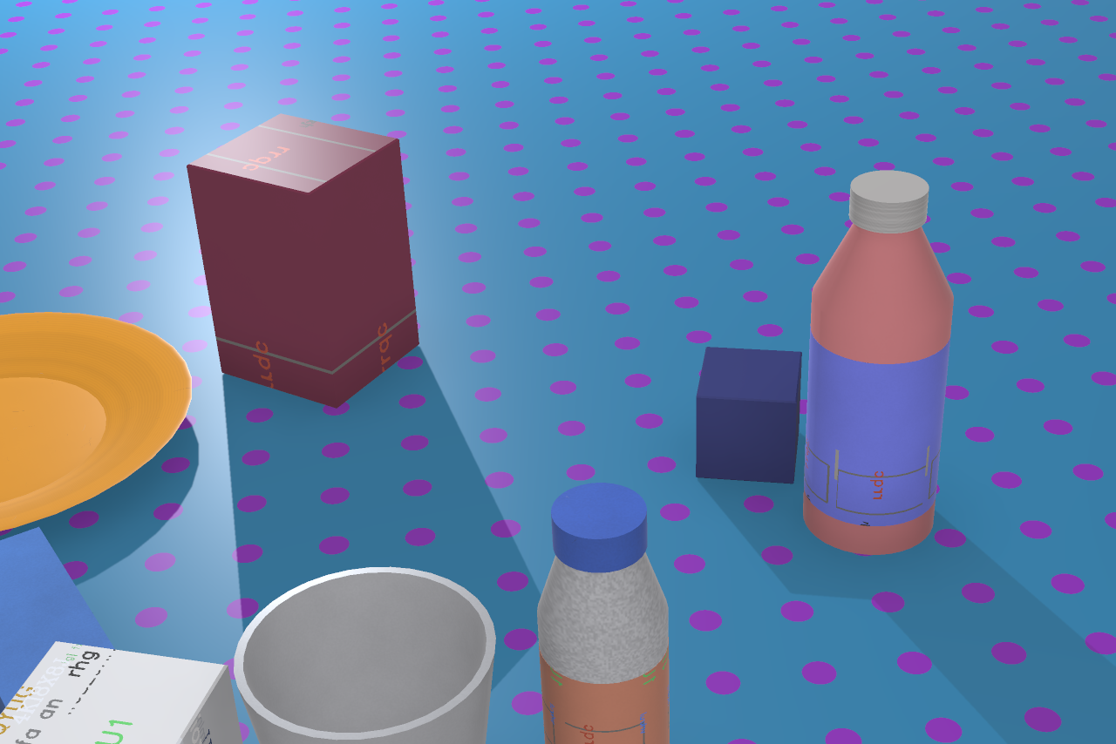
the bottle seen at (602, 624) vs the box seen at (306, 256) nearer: The bottle
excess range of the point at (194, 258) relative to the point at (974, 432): 18.9 centimetres
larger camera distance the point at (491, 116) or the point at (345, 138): The point at (491, 116)
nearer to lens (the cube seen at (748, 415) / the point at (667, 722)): The point at (667, 722)
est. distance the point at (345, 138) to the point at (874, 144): 39.9 centimetres
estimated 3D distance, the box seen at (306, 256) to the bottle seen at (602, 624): 32.2 centimetres
